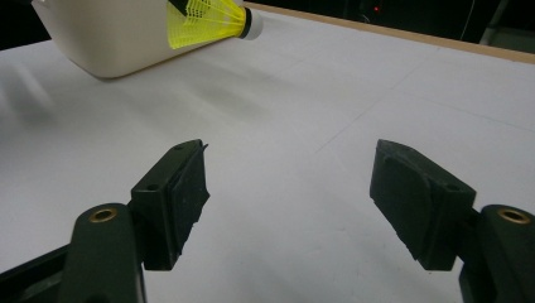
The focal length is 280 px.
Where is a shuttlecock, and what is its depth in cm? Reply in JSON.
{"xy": [203, 20], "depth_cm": 22.8}
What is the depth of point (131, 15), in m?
0.296
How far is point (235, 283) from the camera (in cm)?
13.9
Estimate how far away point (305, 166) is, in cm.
20.1
